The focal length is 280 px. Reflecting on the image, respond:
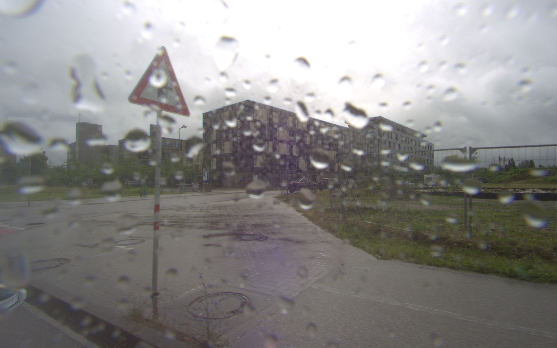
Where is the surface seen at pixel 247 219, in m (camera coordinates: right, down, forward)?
(-1.08, 1.35, 9.96)

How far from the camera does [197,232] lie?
301 inches

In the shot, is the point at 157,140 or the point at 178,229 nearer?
the point at 157,140

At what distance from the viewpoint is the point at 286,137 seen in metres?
62.4

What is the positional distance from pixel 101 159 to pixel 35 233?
1721 inches

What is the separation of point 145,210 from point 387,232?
1323 cm

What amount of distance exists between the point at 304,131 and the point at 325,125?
9.24 meters

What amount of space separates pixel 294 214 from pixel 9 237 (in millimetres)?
8561

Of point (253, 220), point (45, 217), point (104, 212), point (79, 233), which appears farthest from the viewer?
point (104, 212)

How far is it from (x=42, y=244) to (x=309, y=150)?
63834 millimetres

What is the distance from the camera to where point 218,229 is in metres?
8.01

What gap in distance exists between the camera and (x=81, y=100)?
114 inches

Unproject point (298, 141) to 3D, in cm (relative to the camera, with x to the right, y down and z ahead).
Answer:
(463, -840, 6542)

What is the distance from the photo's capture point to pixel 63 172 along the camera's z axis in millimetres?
65879

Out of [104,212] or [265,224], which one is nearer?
[265,224]

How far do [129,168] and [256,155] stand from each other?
23.1 meters

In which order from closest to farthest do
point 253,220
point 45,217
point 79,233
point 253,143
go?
point 79,233 → point 253,220 → point 45,217 → point 253,143

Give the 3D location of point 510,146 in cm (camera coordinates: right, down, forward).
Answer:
(431, -58, 529)

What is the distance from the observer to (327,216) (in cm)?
903

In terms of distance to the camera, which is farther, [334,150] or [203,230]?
[334,150]

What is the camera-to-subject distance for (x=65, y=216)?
1231cm

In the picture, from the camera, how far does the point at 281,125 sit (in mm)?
61241

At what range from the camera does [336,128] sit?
7738cm
